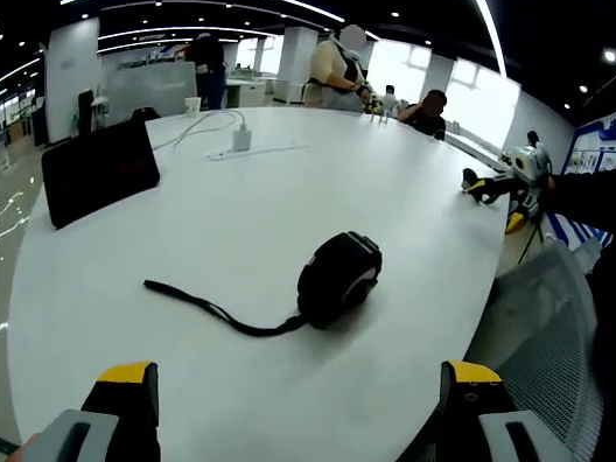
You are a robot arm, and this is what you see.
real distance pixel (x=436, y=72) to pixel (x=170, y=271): 6.00m
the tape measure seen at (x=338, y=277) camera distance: 0.20m
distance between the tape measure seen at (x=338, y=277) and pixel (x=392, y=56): 6.43m
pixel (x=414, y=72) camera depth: 4.43m
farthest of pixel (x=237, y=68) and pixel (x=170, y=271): pixel (x=237, y=68)
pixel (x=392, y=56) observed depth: 4.59m
